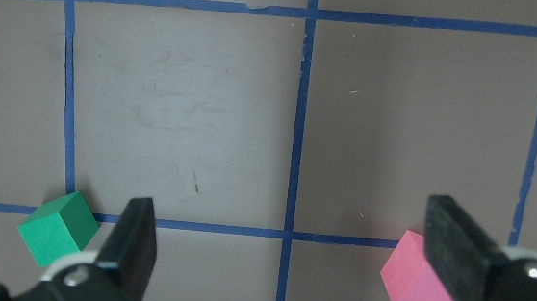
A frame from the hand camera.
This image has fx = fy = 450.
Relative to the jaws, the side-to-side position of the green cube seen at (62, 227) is 8.0 inches left.
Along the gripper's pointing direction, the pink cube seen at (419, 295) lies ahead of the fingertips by 8.7 inches.
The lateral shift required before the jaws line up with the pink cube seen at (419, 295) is 5.2 inches right.
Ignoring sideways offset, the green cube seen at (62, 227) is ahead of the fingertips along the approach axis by 9.6 inches.
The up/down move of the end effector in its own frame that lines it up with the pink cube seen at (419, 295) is 7.6 inches down.
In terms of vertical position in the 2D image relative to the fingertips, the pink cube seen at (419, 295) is further down.
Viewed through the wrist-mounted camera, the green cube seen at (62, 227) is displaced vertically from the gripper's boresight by 5.5 inches down.
